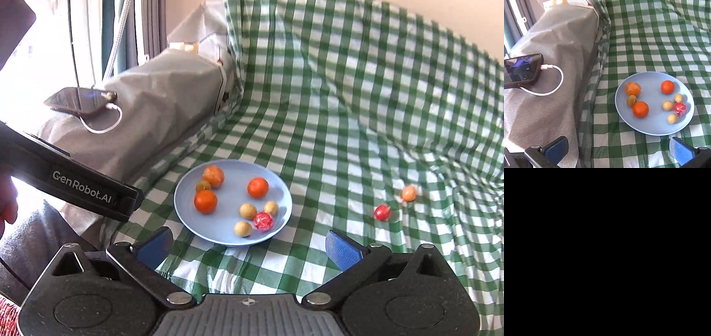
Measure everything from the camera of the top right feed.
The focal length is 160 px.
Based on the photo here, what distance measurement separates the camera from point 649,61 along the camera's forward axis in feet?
1.657

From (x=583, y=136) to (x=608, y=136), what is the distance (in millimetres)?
55

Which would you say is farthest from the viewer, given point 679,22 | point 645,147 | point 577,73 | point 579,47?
point 679,22

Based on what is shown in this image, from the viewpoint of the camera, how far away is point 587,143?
0.308 metres

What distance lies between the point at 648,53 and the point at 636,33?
5.60 inches

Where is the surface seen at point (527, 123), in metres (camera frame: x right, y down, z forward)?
(-0.129, 0.058, 0.219)

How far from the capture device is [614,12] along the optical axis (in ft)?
2.090

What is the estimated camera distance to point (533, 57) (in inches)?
11.18

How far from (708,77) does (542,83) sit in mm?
478

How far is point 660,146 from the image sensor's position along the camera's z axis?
11.82 inches

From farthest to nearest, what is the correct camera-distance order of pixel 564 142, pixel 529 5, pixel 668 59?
pixel 529 5
pixel 668 59
pixel 564 142

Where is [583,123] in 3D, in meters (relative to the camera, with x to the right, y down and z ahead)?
(-0.053, 0.086, 0.335)

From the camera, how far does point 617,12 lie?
63.6 centimetres

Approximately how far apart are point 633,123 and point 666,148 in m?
0.093

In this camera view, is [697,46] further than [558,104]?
Yes

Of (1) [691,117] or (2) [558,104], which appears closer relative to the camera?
(2) [558,104]

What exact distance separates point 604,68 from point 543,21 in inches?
9.83

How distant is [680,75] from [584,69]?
0.960ft

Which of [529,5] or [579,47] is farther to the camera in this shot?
[529,5]

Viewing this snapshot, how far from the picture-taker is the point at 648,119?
0.347 meters

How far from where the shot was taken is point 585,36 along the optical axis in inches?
17.86

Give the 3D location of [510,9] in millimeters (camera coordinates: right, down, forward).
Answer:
(-513, -403, 635)

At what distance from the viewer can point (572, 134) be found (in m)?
0.268
